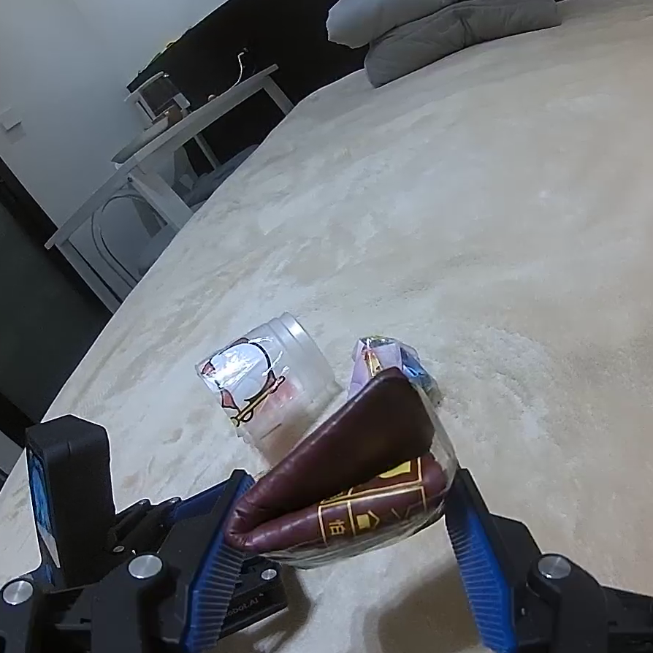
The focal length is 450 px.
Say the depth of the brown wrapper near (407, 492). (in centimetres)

approximately 9.2 cm

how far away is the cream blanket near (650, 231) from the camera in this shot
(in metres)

approximately 0.233 m

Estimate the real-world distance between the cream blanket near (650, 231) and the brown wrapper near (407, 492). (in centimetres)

approximately 26.0 cm

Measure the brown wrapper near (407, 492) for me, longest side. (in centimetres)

approximately 4.2 cm

